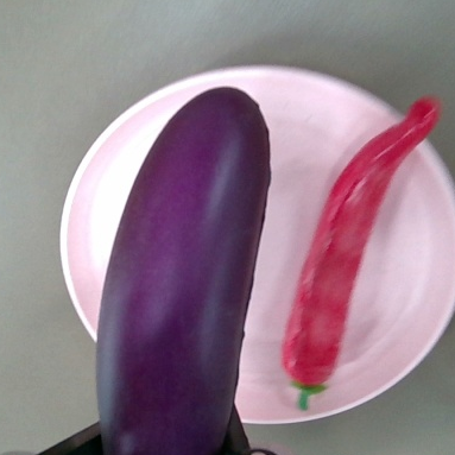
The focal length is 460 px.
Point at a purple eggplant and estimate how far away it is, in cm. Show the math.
Position in the image: (178, 280)
Opposite edges: (103, 297), (244, 319)
Span in pixels = sqrt((244 - 103)**2 + (319 - 297)**2) = 143 px
Real span ~ 3.4 cm
Depth = focal length * real span / span in pixels = 460 * 3.4 / 143 = 10.9 cm
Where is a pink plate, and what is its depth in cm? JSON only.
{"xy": [321, 118], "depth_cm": 20.5}
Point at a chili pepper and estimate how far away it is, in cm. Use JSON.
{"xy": [313, 336], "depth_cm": 23.4}
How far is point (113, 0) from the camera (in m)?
0.204
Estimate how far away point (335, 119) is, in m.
0.203
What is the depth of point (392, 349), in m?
0.240
